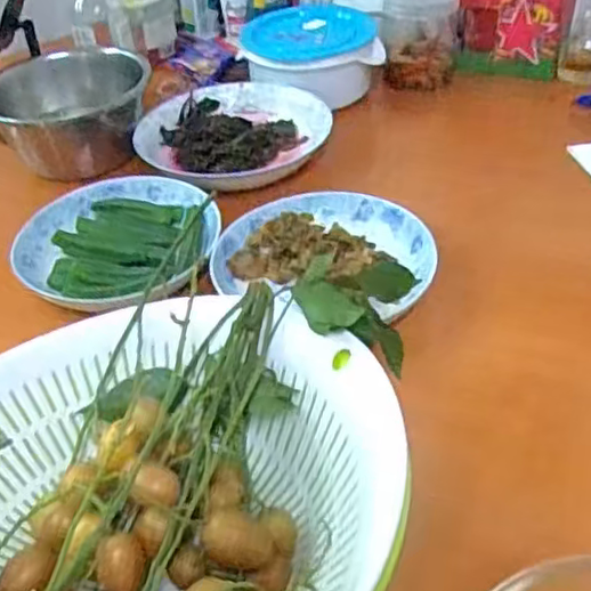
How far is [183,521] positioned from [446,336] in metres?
0.257

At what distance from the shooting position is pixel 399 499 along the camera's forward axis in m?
0.315

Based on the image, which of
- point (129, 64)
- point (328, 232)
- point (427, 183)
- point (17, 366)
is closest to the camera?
point (17, 366)

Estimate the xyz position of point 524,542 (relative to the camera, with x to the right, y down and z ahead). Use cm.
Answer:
(12.7, 13.8, 40.7)

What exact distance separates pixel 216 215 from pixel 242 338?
0.252 meters

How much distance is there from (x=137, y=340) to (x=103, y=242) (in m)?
0.185

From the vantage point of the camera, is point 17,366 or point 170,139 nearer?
point 17,366

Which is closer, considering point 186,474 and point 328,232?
point 186,474

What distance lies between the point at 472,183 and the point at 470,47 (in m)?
0.251

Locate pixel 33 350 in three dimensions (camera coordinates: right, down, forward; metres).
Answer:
(-0.154, 0.033, 0.420)

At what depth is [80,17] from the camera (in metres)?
0.857

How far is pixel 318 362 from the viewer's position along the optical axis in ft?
1.279

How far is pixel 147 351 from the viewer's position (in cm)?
43.3

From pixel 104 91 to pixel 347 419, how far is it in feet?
1.929

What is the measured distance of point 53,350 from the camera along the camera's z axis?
42.3cm

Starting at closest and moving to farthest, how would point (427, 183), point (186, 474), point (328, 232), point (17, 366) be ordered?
point (186, 474) < point (17, 366) < point (328, 232) < point (427, 183)

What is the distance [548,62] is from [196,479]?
68.7 centimetres

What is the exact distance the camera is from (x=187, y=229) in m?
0.635

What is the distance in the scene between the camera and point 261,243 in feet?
2.028

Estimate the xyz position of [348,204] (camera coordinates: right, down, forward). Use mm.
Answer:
(46, -80, 636)

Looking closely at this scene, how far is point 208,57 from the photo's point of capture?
0.932 meters

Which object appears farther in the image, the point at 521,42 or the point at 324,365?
the point at 521,42

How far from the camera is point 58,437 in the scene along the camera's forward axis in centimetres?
42.6
